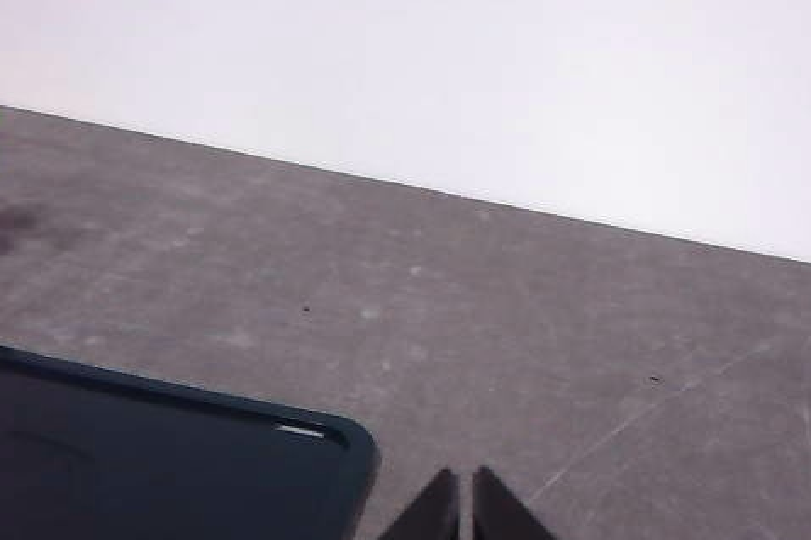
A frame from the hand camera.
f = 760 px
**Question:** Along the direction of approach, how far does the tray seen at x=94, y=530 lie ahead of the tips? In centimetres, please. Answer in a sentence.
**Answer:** The fingertips would draw even with the tray seen at x=94, y=530 after a forward move of 14.0 cm.

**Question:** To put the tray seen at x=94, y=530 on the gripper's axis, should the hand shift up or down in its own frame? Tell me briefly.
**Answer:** You'd move down.

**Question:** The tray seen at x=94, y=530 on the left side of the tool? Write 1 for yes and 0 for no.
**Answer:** 1

